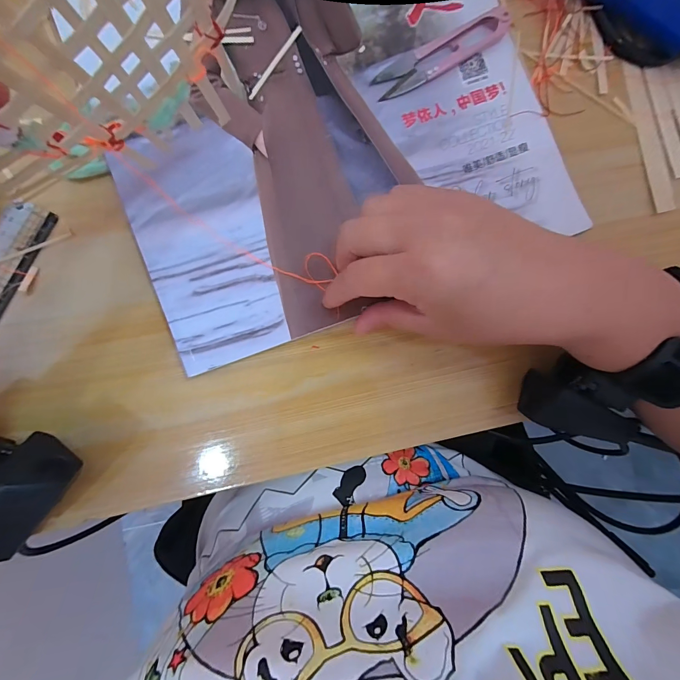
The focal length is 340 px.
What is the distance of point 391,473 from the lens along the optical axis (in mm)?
248

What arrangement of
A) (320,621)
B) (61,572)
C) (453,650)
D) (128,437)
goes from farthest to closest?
(61,572) → (128,437) → (320,621) → (453,650)

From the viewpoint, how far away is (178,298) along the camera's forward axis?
0.215 metres

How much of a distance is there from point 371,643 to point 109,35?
25.2cm

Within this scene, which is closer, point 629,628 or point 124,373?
point 629,628

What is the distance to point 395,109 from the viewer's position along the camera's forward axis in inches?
9.20

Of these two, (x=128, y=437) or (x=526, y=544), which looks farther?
(x=128, y=437)

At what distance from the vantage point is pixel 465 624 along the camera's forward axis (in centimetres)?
14.1

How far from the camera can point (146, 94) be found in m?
0.154

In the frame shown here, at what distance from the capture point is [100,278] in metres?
0.223

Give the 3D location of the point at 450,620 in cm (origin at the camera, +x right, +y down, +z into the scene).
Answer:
(4.6, 11.8, 14.4)

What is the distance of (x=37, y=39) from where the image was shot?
107 mm

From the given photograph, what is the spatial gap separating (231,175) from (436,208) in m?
0.140

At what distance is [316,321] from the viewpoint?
0.741 feet

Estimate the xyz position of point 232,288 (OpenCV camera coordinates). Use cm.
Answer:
(-7.0, -3.4, 22.3)

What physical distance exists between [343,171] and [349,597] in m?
0.247

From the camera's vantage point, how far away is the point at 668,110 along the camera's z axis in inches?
9.82

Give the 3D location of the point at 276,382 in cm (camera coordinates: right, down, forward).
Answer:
(-4.3, 2.8, 23.0)

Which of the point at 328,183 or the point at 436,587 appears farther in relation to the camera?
the point at 328,183

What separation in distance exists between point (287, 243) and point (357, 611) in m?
0.206

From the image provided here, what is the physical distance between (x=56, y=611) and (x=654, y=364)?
741 mm

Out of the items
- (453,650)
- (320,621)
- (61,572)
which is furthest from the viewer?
(61,572)

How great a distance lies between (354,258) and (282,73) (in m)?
0.149
